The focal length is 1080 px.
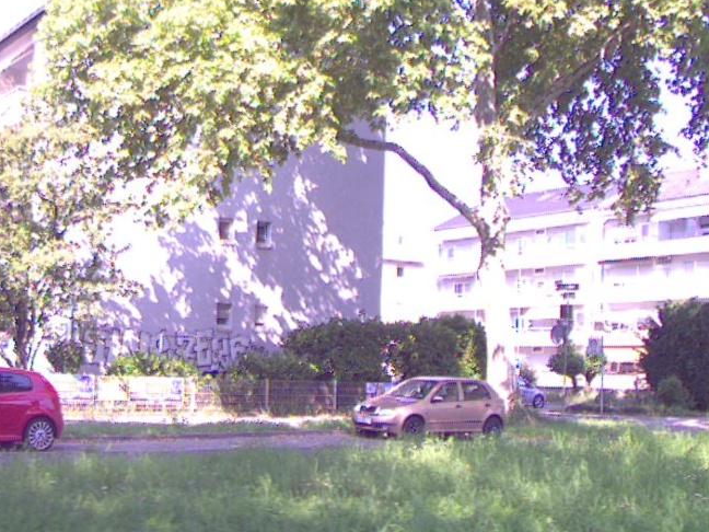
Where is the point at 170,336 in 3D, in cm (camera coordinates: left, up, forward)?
(605, -219, 3481)

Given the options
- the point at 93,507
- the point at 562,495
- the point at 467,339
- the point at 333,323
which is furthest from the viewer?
the point at 467,339

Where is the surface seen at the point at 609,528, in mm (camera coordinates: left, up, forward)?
(-1599, -1619, 7168)

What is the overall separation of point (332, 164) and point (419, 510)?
3245 centimetres

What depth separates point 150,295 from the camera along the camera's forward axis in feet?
113

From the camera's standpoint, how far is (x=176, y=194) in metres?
24.6

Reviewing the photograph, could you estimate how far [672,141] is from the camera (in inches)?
1486

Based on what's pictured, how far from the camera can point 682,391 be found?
45365 millimetres

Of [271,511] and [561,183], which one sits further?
[561,183]

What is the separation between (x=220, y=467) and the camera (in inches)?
382

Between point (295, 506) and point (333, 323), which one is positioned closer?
point (295, 506)

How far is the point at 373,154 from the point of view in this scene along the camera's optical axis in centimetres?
4052

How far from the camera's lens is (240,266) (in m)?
36.7

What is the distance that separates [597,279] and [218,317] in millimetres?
45579

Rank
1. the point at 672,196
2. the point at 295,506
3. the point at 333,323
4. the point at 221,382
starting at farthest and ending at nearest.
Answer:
the point at 672,196 → the point at 333,323 → the point at 221,382 → the point at 295,506

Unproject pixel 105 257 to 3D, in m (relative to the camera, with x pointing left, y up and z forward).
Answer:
(7.86, 0.29, 33.44)

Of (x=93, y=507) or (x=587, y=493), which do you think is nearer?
(x=93, y=507)

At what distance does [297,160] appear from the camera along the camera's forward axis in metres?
38.4

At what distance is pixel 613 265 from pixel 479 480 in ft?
232

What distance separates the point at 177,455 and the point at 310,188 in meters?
29.1

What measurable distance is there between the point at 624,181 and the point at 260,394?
47.5 feet

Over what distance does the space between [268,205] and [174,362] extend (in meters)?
8.83

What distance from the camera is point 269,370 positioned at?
1235 inches
